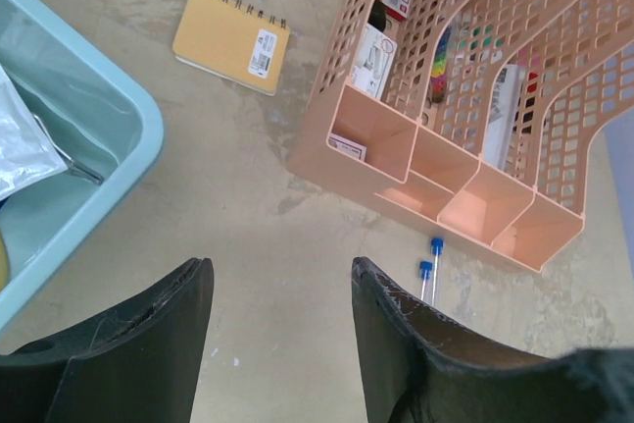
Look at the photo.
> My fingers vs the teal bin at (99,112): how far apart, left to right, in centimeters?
12.4 left
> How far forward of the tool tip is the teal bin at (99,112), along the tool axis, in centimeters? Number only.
14.2
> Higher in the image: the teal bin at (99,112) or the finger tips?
the teal bin at (99,112)
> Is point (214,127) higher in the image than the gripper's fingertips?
yes
